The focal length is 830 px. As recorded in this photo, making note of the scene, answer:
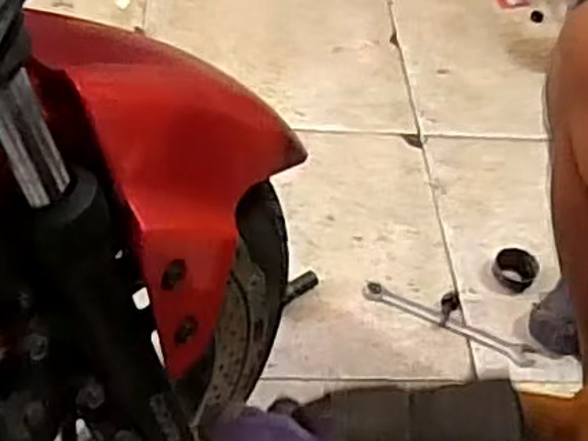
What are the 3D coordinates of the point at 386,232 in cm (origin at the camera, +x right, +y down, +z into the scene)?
(11.6, 1.5, 104.3)

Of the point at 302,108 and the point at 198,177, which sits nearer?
the point at 198,177

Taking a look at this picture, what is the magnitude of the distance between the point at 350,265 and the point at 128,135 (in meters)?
0.572

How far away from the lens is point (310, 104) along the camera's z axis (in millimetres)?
1184

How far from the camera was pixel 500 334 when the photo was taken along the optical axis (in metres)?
0.942

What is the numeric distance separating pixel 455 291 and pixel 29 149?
2.208 ft

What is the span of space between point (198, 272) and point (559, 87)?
11.13 inches

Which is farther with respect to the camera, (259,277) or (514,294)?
(514,294)

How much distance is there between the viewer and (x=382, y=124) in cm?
118.6

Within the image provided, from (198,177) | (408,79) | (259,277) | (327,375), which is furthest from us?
(408,79)

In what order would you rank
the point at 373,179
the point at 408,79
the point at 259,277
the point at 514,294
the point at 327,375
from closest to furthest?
the point at 259,277
the point at 327,375
the point at 514,294
the point at 373,179
the point at 408,79

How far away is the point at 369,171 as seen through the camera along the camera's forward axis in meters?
1.115

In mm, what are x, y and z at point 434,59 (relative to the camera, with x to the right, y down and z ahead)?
(219, -250, 1298)

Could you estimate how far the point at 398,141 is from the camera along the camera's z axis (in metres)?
1.167

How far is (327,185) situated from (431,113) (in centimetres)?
23.4

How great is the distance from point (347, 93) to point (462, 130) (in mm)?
173

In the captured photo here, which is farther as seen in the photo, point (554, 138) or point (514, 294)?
point (514, 294)

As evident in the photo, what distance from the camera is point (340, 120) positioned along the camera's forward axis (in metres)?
1.177

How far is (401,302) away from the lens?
0.964 m

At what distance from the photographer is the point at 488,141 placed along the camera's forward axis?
118.1cm

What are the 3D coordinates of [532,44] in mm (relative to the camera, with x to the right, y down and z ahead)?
(386, -284, 1352)

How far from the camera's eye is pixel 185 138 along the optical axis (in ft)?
1.614

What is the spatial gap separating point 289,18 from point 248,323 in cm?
79.2
